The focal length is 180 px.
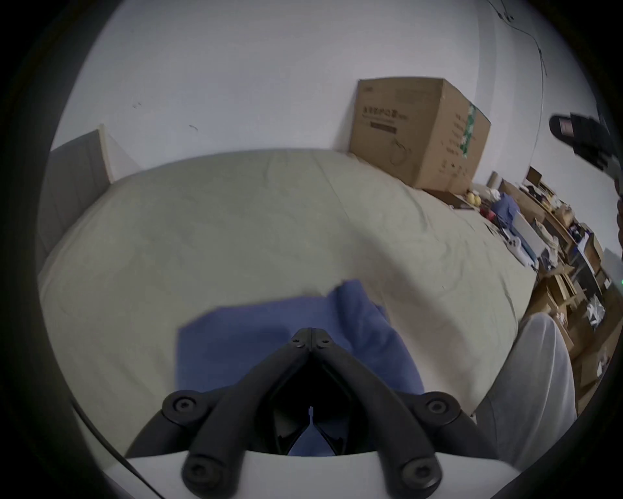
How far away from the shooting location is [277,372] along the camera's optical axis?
0.065 m

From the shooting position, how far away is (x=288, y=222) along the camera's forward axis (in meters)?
0.362

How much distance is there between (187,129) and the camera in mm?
681

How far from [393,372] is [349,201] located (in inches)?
15.83

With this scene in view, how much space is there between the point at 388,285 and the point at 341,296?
8.9cm

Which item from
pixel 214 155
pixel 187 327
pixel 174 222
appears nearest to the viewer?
pixel 187 327

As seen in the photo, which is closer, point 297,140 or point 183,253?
point 183,253

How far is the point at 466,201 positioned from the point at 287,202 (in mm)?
925

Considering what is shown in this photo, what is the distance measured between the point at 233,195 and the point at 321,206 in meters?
0.227

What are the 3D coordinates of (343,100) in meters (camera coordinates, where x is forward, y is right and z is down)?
(0.843, 0.184, -0.885)

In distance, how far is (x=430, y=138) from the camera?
1.728ft

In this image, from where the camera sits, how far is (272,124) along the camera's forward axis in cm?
84.1

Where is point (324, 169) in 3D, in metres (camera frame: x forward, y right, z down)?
(0.667, 0.050, -0.313)

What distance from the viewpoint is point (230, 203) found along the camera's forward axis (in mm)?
400

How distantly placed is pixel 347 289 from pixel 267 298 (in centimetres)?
10.5

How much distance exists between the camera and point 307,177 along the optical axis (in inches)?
22.24

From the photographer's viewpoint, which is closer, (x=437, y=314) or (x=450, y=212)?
(x=437, y=314)

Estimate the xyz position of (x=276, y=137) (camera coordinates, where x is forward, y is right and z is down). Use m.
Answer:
(0.897, -0.196, -0.630)

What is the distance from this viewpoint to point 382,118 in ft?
2.400

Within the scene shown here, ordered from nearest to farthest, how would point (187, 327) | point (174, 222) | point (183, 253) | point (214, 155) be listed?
1. point (187, 327)
2. point (183, 253)
3. point (174, 222)
4. point (214, 155)

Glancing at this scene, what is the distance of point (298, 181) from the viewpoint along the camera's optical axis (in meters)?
0.537

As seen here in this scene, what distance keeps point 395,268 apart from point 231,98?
1.042 metres
